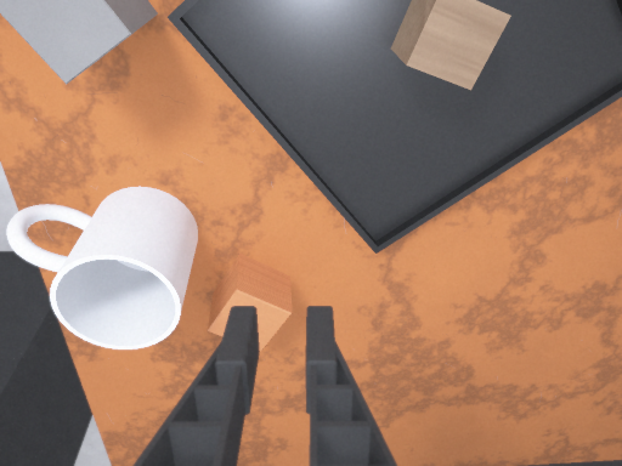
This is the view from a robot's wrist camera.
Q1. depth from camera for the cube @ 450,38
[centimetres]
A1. 24.1 centimeters

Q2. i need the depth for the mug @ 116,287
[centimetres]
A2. 32.8 centimeters

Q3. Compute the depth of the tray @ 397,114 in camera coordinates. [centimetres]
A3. 30.2 centimeters

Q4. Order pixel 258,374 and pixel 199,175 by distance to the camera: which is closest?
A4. Pixel 199,175

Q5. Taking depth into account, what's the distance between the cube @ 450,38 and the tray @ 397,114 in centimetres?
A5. 6.7 centimeters

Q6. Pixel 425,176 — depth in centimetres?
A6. 32.7 centimeters

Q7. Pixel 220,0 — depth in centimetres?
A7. 25.9 centimeters

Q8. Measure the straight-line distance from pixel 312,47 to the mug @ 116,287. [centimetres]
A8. 20.5 centimeters

